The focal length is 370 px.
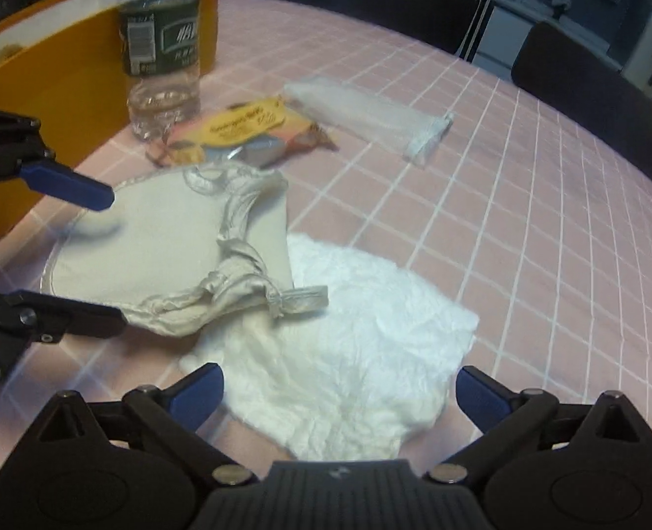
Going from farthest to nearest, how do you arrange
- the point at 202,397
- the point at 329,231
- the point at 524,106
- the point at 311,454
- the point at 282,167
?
the point at 524,106 > the point at 282,167 > the point at 329,231 > the point at 311,454 > the point at 202,397

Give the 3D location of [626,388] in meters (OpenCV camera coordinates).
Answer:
(0.234, 0.095, 0.205)

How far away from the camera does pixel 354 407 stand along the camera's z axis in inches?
5.87

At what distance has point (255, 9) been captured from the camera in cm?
54.9

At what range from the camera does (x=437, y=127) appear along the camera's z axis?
345 millimetres

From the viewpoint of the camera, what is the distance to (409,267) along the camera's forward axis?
0.24 metres

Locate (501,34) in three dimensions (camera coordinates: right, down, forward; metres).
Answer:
(0.888, -1.210, 1.481)

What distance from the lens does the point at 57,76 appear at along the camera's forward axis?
19.0cm

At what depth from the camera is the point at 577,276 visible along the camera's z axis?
0.874 ft

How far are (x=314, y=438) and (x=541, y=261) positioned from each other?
23.2 cm

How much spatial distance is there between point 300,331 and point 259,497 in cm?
11.6

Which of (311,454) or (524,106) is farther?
(524,106)

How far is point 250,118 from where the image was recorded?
0.865ft

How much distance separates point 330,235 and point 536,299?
0.521ft

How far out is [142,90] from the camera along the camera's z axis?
235 mm

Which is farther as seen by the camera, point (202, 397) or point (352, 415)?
point (352, 415)

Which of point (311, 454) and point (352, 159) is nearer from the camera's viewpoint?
point (311, 454)

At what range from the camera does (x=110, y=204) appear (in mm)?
184

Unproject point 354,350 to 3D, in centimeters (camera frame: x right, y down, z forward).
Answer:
(1.2, 3.8, 16.0)

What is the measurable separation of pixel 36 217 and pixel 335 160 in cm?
24.6

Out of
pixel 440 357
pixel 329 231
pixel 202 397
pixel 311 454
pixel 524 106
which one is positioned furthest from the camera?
pixel 524 106

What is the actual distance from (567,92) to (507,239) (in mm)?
495

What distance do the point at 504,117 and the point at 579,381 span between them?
356mm
